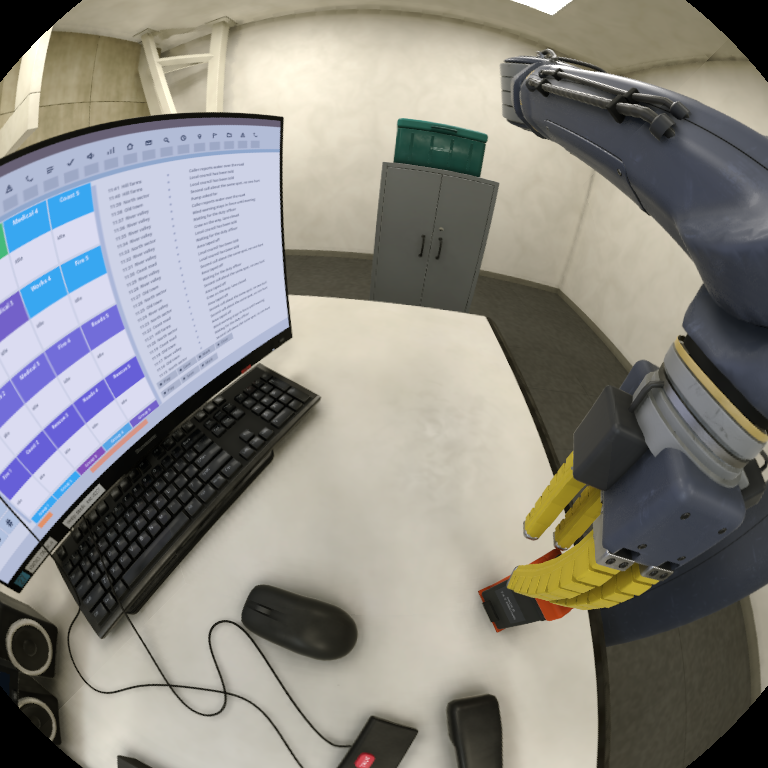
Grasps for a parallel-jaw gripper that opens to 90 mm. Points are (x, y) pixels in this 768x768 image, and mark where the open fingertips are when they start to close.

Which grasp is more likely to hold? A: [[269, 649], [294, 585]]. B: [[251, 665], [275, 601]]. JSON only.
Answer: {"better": "A", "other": "finger_hits_object"}

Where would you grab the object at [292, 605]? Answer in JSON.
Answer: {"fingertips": [[287, 658], [312, 589]]}

